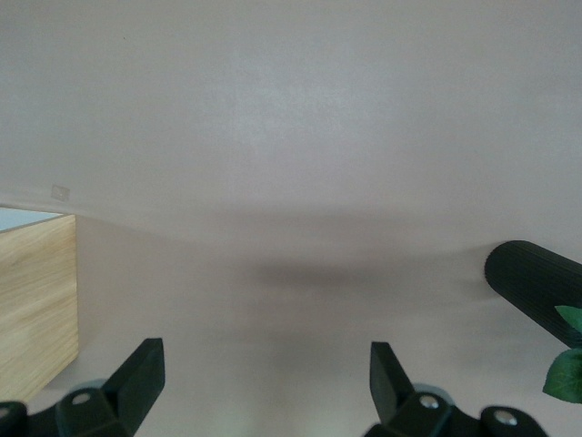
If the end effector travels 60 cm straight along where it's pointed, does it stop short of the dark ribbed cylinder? No.
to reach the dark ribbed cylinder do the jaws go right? Yes.
